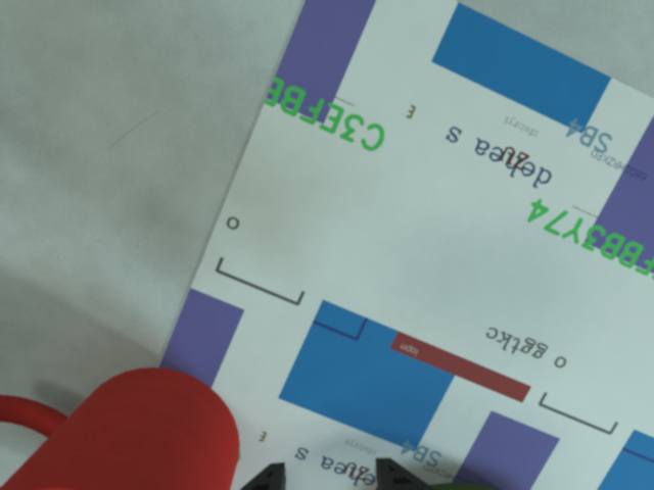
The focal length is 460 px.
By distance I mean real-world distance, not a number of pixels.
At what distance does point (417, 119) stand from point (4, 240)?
0.580 feet

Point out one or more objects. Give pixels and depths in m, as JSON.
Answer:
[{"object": "mug", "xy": [130, 437], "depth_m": 0.155}]

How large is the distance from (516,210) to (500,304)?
41 mm

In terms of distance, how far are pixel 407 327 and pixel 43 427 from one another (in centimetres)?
15.2

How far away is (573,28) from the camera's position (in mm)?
180

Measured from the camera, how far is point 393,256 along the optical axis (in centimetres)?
19.5

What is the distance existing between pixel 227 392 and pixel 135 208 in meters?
0.089

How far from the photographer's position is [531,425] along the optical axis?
21.1cm

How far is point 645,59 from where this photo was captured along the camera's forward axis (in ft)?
0.598

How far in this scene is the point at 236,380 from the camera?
204 millimetres

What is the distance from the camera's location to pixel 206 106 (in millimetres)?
183

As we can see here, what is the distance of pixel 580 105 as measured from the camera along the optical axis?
0.605 ft

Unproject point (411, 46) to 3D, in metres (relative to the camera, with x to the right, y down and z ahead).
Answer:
(0.033, -0.077, 0.179)

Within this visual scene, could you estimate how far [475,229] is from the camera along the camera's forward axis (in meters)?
0.193

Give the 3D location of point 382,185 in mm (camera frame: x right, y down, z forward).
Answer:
(23, -24, 189)

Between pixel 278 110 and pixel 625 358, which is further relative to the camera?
pixel 625 358

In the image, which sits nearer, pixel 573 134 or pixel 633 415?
pixel 573 134
